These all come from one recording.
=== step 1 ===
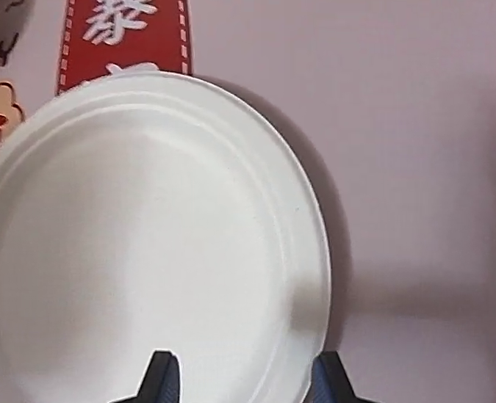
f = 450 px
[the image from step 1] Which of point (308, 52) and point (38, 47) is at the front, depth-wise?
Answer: point (308, 52)
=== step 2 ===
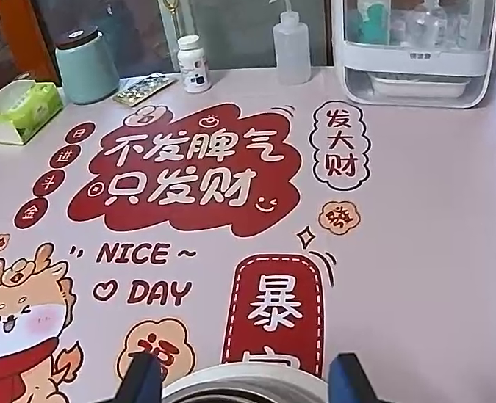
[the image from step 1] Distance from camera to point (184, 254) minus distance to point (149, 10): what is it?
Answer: -6 cm
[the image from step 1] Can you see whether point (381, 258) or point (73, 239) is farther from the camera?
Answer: point (73, 239)
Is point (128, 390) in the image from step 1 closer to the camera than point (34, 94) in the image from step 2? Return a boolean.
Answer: true
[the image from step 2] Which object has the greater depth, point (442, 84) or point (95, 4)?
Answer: point (95, 4)
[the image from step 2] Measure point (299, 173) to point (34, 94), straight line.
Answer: 55 cm
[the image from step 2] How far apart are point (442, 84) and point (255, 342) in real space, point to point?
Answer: 50 cm
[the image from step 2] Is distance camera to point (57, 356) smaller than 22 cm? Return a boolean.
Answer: false
